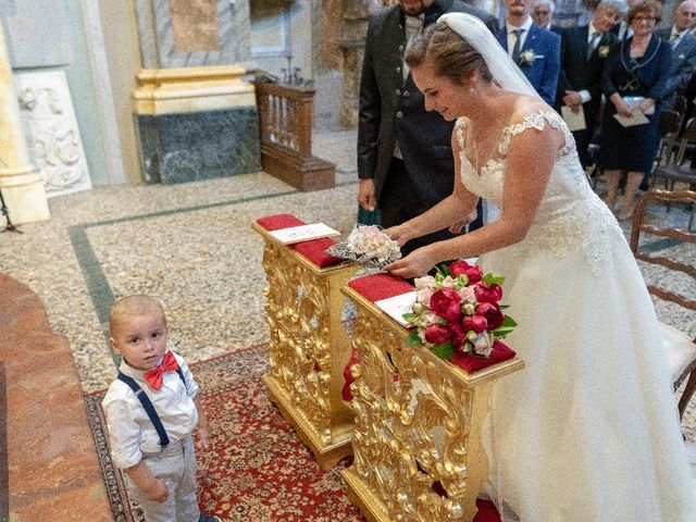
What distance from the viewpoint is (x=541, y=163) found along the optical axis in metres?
1.65

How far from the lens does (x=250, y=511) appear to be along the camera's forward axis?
6.90ft

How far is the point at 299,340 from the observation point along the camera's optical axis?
92.4 inches

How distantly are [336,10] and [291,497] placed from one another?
9.50 meters

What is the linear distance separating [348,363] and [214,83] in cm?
493

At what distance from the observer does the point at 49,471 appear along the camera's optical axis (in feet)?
5.89

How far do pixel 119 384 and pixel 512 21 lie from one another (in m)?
3.52

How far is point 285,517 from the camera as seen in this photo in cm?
207

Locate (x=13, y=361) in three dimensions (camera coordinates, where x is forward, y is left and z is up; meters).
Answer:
(2.38, 1.34, -0.40)

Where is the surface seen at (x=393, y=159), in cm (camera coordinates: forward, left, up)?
(296, -23, 51)

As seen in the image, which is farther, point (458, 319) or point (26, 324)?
point (26, 324)

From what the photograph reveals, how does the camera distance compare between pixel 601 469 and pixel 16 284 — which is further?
pixel 16 284

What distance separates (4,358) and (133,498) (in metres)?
0.90

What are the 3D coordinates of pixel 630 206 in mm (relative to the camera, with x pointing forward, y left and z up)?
(5199, -2482, 483)

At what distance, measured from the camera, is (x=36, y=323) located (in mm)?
2689

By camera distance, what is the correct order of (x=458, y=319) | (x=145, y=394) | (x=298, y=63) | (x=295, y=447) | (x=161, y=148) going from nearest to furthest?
(x=458, y=319) < (x=145, y=394) < (x=295, y=447) < (x=161, y=148) < (x=298, y=63)

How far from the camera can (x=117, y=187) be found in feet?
21.1

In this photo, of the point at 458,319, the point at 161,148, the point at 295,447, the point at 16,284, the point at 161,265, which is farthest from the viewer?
the point at 161,148

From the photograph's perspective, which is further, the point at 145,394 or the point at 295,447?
the point at 295,447

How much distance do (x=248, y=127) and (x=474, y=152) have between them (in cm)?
512

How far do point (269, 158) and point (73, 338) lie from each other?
12.7 feet

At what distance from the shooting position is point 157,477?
69.7 inches

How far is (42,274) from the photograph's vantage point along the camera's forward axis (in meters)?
4.16
